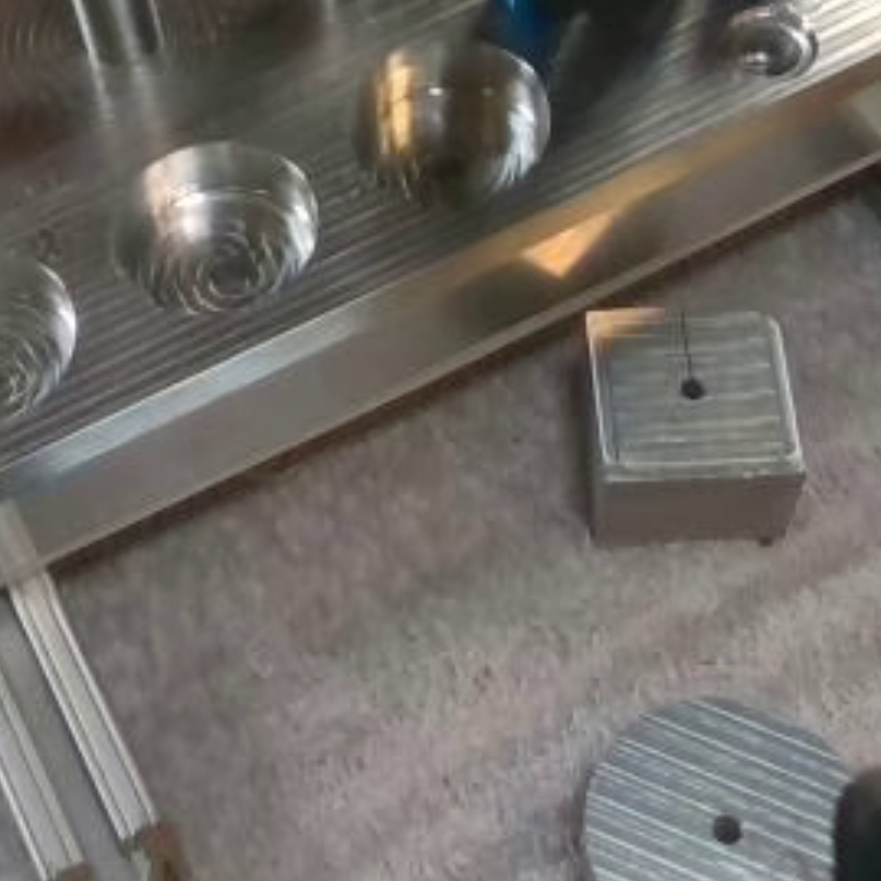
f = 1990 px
After turning the picture upside down, would the grooved metal disc end up nearer the top edge than the square metal block seen at (695, 433)? -> yes
Rotating the image by a half turn, which half holds the grooved metal disc, left or right? -> left
Turn the image upside down: which of the grooved metal disc or the square metal block seen at (695, 433) would now appear higher? -> the grooved metal disc
